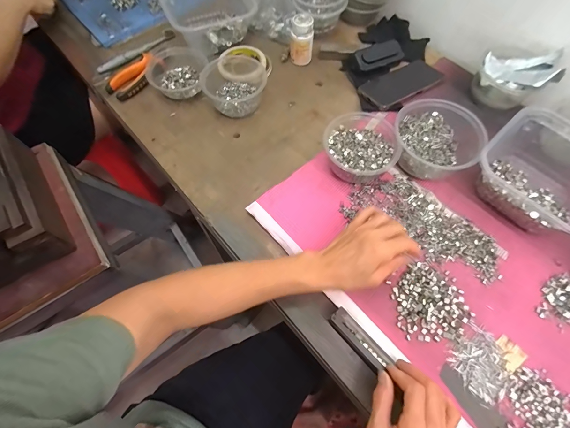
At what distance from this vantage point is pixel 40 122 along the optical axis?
720 mm

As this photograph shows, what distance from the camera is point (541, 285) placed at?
418 mm

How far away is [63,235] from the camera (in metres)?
0.495

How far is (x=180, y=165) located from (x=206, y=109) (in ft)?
0.426

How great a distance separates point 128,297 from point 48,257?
237 millimetres

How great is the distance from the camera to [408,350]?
1.253ft

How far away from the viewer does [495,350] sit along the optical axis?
1.251 ft

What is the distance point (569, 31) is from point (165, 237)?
120.3cm

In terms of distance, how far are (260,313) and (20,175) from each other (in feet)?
2.668

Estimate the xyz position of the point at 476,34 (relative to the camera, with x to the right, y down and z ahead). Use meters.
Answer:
(0.373, -0.349, 0.583)

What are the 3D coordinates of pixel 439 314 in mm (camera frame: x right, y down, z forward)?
(205, 133, 397)

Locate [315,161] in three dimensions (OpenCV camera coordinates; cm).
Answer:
(5.1, -8.9, 50.8)

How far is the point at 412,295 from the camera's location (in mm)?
408

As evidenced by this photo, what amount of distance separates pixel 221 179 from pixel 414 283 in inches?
13.24

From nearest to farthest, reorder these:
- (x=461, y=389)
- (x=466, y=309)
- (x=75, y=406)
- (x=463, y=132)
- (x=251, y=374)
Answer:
(x=75, y=406) → (x=461, y=389) → (x=466, y=309) → (x=463, y=132) → (x=251, y=374)

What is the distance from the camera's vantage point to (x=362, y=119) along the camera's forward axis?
0.542 metres

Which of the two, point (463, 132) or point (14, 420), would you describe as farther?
point (463, 132)

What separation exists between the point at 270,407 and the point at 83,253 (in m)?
0.412

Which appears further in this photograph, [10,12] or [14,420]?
[10,12]

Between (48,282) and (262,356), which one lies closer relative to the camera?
(48,282)

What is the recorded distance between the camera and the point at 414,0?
2.060 feet

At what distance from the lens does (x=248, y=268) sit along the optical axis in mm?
366

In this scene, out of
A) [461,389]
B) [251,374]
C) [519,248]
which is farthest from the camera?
[251,374]
